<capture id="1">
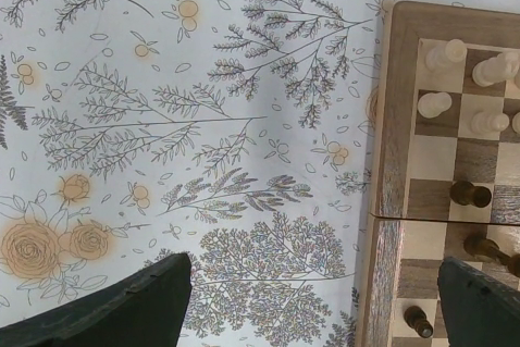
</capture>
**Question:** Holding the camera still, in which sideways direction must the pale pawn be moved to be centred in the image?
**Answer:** Left

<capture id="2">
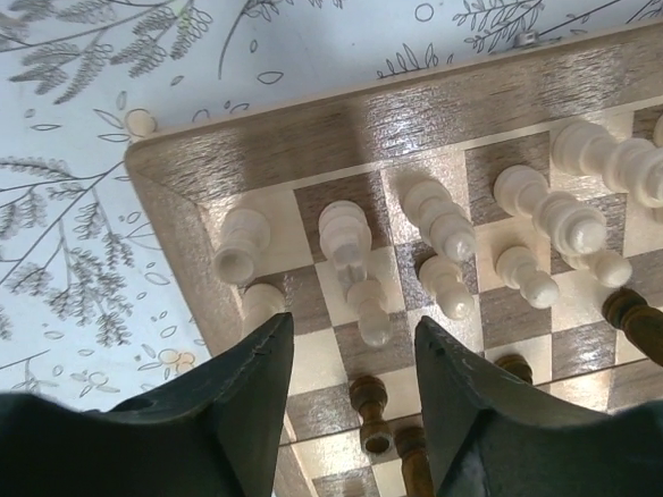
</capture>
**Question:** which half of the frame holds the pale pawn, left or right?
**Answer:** Right

